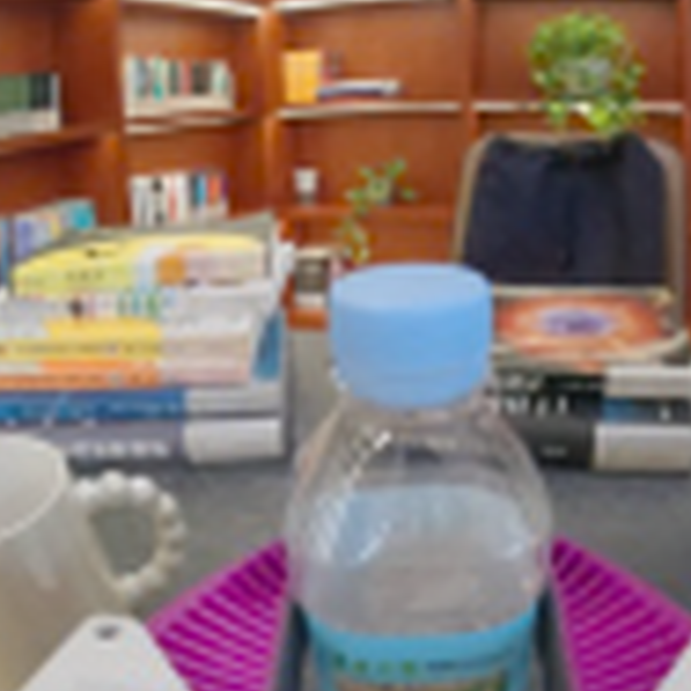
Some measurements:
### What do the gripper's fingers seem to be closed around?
a clear plastic bottle

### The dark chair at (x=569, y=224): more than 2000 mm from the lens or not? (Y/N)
N

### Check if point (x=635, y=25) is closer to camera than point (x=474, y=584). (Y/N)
N

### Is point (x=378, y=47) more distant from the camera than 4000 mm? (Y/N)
N

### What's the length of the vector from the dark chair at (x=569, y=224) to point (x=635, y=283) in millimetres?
I get 134 mm.

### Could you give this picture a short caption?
Robot gripper at work in a book-filled office

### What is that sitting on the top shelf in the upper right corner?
It is a leafy green potted plant trailing over the shelf edge.

